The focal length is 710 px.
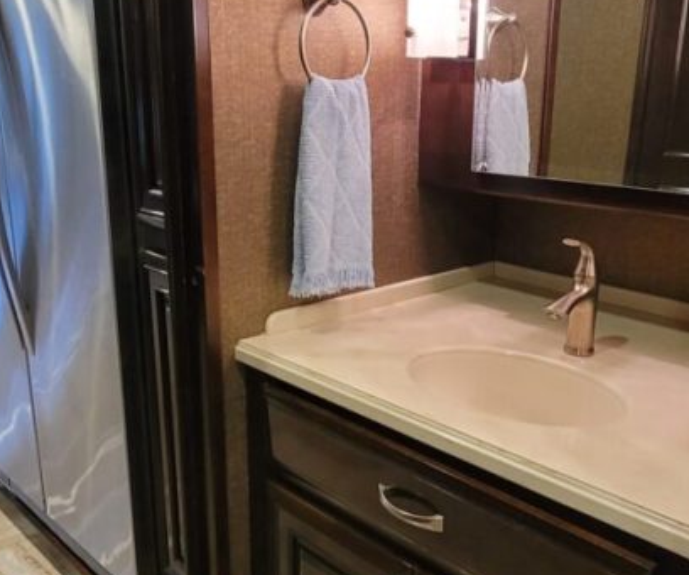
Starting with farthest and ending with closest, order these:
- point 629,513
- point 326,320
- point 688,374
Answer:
point 326,320 → point 688,374 → point 629,513

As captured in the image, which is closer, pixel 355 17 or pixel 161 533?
pixel 355 17

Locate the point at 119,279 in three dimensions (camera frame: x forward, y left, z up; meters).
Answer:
(1.49, 0.46, 0.01)

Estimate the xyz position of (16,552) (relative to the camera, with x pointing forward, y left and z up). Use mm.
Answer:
(2119, 959, -776)

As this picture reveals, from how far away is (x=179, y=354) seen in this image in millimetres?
1273

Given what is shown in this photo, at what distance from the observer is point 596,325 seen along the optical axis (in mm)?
1367

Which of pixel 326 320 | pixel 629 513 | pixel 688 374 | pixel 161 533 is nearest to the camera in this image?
pixel 629 513

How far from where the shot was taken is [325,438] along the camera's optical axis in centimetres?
111

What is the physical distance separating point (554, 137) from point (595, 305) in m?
0.36

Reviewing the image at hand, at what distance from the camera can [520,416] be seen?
126 cm

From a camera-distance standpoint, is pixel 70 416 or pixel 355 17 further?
pixel 70 416

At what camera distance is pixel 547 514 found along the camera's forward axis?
814 millimetres

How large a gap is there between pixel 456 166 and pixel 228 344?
1.92 feet

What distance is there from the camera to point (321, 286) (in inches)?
50.1

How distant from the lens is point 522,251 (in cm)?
164

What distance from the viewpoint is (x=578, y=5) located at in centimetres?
132

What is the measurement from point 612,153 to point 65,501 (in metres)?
1.58

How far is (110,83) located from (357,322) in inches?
25.6

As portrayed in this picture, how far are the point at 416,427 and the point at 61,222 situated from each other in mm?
1023

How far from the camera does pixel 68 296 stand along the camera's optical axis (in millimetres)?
1638

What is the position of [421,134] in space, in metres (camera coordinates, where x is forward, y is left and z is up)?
(1.45, -0.16, 0.31)

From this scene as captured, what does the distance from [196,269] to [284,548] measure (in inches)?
20.5

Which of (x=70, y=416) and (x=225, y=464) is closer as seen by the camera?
(x=225, y=464)
